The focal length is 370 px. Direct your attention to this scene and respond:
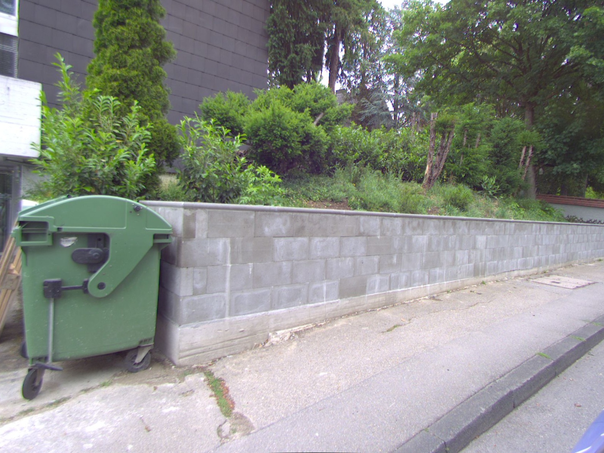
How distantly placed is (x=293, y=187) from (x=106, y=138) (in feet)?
10.5

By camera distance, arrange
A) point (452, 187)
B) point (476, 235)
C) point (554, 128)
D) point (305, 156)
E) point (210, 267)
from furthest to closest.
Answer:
point (554, 128), point (452, 187), point (305, 156), point (476, 235), point (210, 267)

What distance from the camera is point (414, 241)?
18.1 ft

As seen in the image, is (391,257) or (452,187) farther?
(452,187)

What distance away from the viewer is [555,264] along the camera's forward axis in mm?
9434

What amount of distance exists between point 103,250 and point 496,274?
276 inches

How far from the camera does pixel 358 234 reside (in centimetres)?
478

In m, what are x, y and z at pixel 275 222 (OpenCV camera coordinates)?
(-0.27, -0.04, 3.95)

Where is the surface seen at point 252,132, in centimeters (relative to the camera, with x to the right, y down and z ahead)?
(-85, -156, 650)

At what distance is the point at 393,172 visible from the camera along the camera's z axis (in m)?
10.3

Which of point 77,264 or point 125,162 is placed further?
point 125,162

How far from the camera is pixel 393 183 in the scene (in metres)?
8.84

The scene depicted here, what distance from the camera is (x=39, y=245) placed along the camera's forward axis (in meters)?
2.75

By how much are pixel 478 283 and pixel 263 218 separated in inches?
189

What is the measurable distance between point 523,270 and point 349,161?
4.66 metres

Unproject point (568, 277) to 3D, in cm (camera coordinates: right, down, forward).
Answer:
(586, 107, 802)

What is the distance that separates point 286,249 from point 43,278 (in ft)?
6.96

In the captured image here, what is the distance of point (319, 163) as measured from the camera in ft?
28.4

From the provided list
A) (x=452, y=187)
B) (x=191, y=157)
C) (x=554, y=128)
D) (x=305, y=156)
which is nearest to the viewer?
(x=191, y=157)

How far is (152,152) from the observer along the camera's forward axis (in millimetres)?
4941

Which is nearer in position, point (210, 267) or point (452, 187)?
point (210, 267)

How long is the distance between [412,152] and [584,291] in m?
5.96

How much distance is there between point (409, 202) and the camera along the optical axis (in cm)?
752
